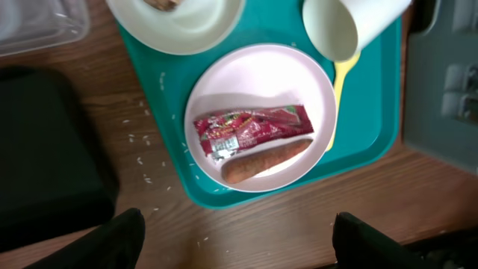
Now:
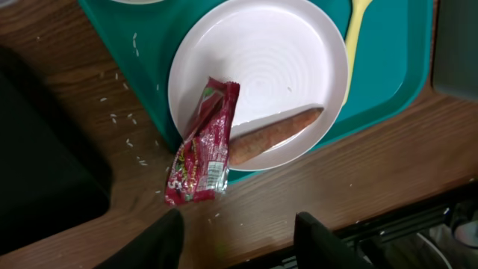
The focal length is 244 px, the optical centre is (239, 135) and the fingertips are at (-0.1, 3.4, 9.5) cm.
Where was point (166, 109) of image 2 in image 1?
[177, 135]
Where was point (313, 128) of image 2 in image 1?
[302, 159]
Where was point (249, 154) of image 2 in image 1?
[245, 173]
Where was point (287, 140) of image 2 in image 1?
[280, 166]
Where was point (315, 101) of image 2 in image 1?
[306, 134]
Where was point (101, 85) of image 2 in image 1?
[127, 109]
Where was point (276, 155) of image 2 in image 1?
[268, 181]
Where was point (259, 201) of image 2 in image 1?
[246, 229]
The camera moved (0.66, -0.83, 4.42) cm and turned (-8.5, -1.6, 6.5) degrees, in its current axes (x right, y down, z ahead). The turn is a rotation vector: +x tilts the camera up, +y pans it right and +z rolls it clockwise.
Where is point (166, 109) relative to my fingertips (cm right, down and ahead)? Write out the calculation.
In image 1: (177, 135)
Lens distortion: small
Corrected for the turn = (177, 135) rotated by (8.5, 1.6, -6.5) degrees = (182, 105)
Disparity in x = 182 - 166 = 16 px
Pixels from centre = 182 - 239 = -57 px
Depth = (focal length * move right - pixels from centre * move ahead) / disparity = (244 * 0.66 - (-57) * 4.42) / 16 = (161.04 - (-251.94)) / 16 = 412.98 / 16 = 25.8 cm
Right of the camera = (x - centre x) * depth / focal length = (166 - 239) * 25.8 / 244 = -7.7 cm
Down from the camera = (y - centre y) * depth / focal length = (109 - 135) * 25.8 / 244 = -2.7 cm
From the fingertips = (right, down, depth) - fingertips = (-7.7, -2.7, 25.8) - (-0.1, 3.4, 9.5) = (-7.6, -6.1, 16.3) cm
Between the fingers? no
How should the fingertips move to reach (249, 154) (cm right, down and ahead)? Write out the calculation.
In image 1: (245, 173)
Lens distortion: too large to triangulate
Depth by eye: about 27.3 cm
Right of the camera = (x - centre x) * depth / focal length = (249 - 239) * 27.3 / 244 = 1.1 cm
Down from the camera = (y - centre y) * depth / focal length = (154 - 135) * 27.3 / 244 = 2.1 cm
From the fingertips = (right, down, depth) - fingertips = (1.1, 2.1, 27.3) - (-0.1, 3.4, 9.5) = (1.2, -1.3, 17.8) cm
Between the fingers? no
